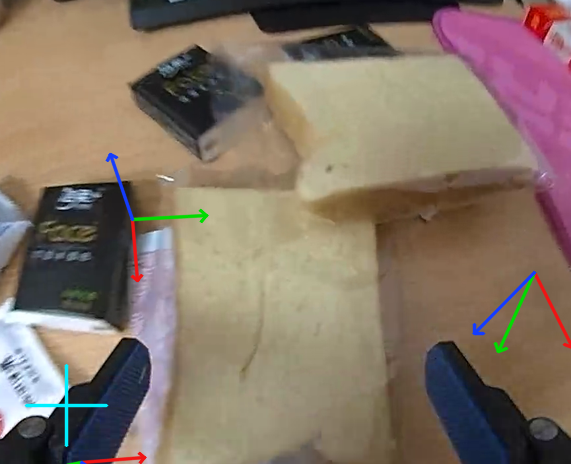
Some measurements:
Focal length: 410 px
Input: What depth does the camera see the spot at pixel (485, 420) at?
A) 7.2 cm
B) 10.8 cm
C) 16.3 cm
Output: A) 7.2 cm
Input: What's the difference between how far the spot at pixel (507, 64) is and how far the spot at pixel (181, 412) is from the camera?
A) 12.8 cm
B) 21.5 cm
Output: A) 12.8 cm
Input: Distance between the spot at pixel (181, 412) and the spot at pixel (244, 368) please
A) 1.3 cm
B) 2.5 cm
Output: B) 2.5 cm
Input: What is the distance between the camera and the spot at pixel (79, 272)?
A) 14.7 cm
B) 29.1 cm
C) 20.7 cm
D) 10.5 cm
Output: A) 14.7 cm
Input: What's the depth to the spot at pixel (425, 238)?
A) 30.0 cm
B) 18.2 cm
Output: B) 18.2 cm
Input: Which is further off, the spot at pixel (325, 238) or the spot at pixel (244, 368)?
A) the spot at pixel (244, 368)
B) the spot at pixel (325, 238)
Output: B) the spot at pixel (325, 238)
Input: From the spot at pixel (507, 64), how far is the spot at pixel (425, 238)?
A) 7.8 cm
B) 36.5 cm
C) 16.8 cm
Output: C) 16.8 cm
